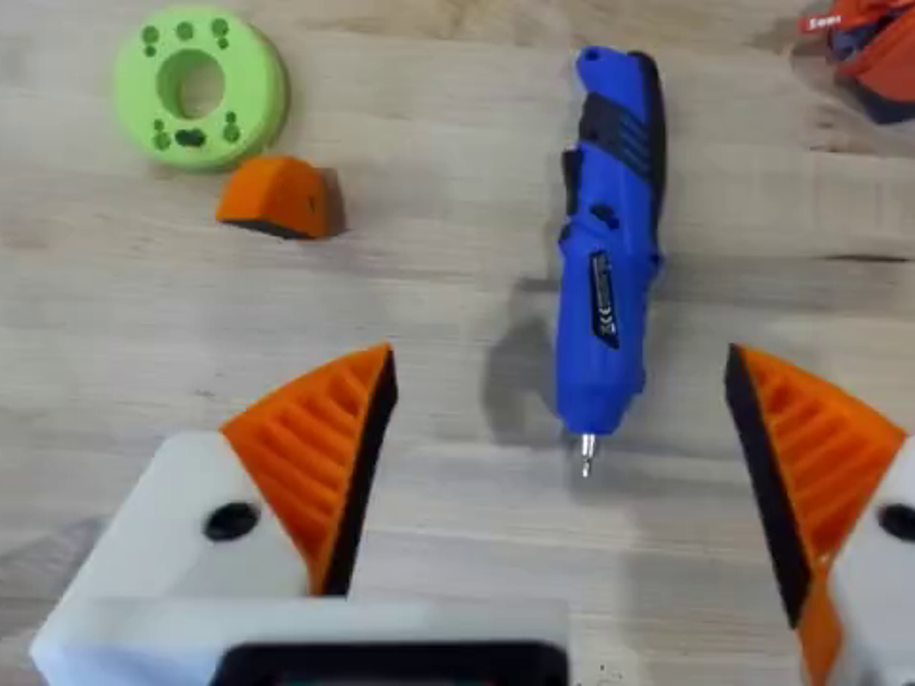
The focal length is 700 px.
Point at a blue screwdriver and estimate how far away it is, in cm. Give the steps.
Pixel: (616, 159)
Endpoints: (602, 436), (619, 51)
Size in pixels = sqrt((619 - 602)^2 + (436 - 51)^2) = 385 px
Physical size: about 19.9 cm
Distance = focal length * physical size / size in pixels = 700 * 19.9 / 385 = 36.2 cm
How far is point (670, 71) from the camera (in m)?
0.39
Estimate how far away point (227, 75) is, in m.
0.37
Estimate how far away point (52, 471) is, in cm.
40.5
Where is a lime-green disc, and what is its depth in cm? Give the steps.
Pixel: (189, 37)
Endpoints: (115, 87), (286, 87)
Size in pixels = 286 - 115 = 171 px
Physical size: about 9.0 cm
Distance = focal length * physical size / size in pixels = 700 * 9.0 / 171 = 36.8 cm
